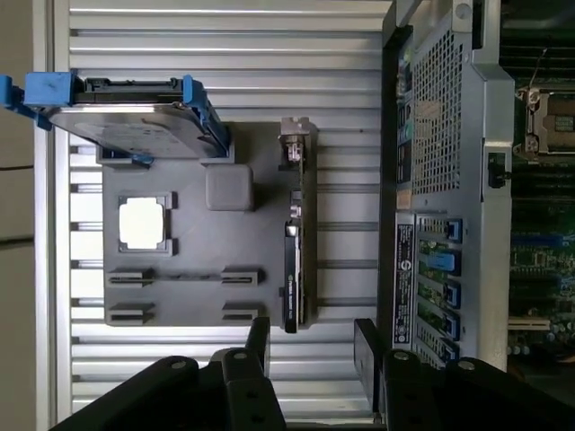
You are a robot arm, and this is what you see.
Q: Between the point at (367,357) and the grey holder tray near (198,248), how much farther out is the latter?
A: by 9.0 in
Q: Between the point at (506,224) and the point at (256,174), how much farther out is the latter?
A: by 6.4 in
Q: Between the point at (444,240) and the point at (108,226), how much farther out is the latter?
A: by 4.6 in
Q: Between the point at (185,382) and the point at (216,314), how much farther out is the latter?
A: by 10.3 in
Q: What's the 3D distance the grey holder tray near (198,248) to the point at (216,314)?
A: Somewhere around 2.8 in.
